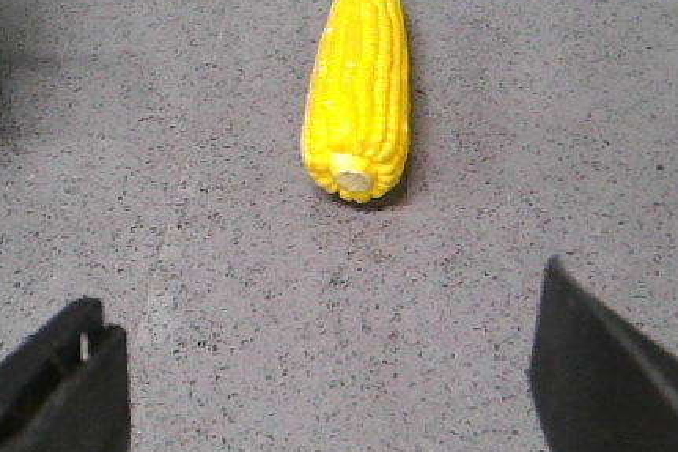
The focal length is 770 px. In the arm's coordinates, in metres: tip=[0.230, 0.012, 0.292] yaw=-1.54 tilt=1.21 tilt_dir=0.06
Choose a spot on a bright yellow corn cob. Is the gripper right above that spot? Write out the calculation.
Bright yellow corn cob: at (354, 137)
Going straight down, the gripper lands: below the picture
Offset right in the picture ≈ 0.004 m
Offset up in the picture ≈ 0.195 m
Picture right, in the arm's axes = (cos(yaw), sin(yaw)) = (cos(-1.54), sin(-1.54)) = (0.031, -1.000)
Picture up, in the arm's axes = (-sin(yaw), cos(yaw)) = (1.000, 0.031)
Move = offset right × picture right + offset up × picture up = 0.004 × (0.031, -1.000) + 0.195 × (1.000, 0.031) = (0.195, 0.002) m
Target = tip + move = (0.230, 0.012) + (0.195, 0.002) = (0.425, 0.014) m
Length of the move = √(0.195² + 0.002²) = 0.195 m
Lined up (within 0.02 m)? 0.195 ≥ 0.02, so no
